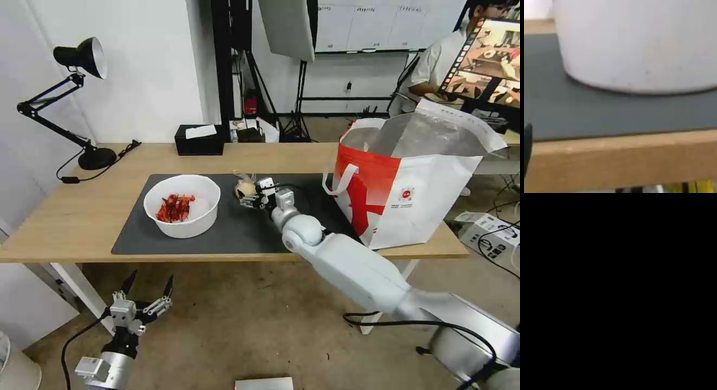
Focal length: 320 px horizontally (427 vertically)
Question: what is distance between the bowl @ (657, 8) and the point at (698, 133)
Give it in cm. A rough figure will do.
Answer: ~8 centimeters

Question: The bowl @ (657, 8) is how far from the camera (cm)? A rough figure will do.
Answer: ~25 centimeters

Question: Quick one: depth of the point at (619, 69) (cm)? A rough figure will do.
Answer: ~27 centimeters

Question: Tell me the distance between the point at (697, 21) and the point at (559, 107). Give it in cm. A rough figure will do.
Answer: ~13 centimeters

